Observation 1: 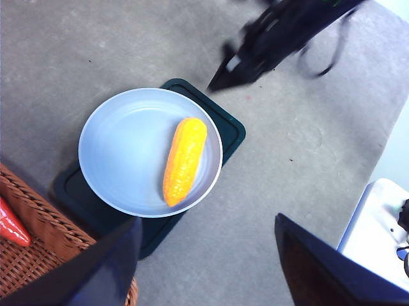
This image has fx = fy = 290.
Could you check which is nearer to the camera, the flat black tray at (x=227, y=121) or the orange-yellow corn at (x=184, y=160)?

orange-yellow corn

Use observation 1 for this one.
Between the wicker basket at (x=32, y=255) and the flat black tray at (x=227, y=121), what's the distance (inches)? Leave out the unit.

13.2

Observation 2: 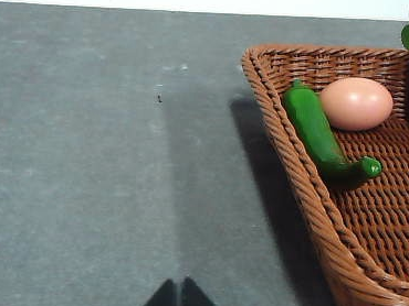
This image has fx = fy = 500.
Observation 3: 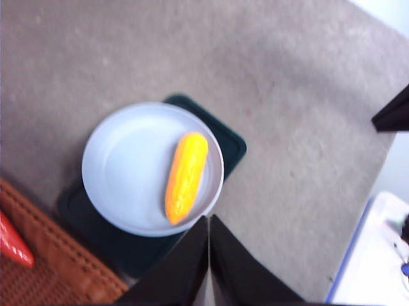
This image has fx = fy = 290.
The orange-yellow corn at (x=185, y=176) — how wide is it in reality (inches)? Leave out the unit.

1.9

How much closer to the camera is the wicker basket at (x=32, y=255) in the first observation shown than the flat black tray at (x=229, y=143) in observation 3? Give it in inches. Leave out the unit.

5.7

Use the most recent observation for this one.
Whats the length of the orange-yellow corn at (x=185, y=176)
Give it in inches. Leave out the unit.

5.7

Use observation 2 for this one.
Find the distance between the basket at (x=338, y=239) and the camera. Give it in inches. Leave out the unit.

9.0

